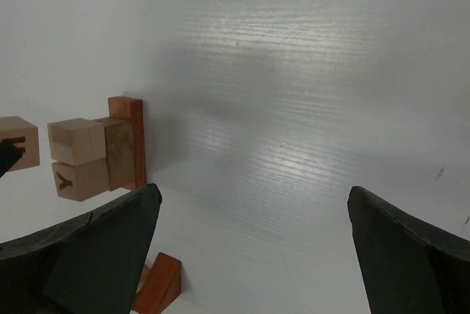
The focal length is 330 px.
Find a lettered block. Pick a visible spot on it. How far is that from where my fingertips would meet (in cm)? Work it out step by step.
Where the fingertips would meet: pixel (252, 192), depth: about 14.9 cm
Lettered block: pixel (76, 140), depth: about 25.4 cm
Forward = object depth - fingertip depth = 25.4 - 14.9 = 10.5 cm
Right of the fingertips: about -14.0 cm
Down from the fingertips: about -2.7 cm
Distance = sqrt(forward^2 + right^2 + down^2) = sqrt(10.5^2 + (-14.0)^2 + (-2.7)^2) = 17.7 cm
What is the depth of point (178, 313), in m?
0.365
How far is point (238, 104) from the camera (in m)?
0.264
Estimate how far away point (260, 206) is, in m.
0.280
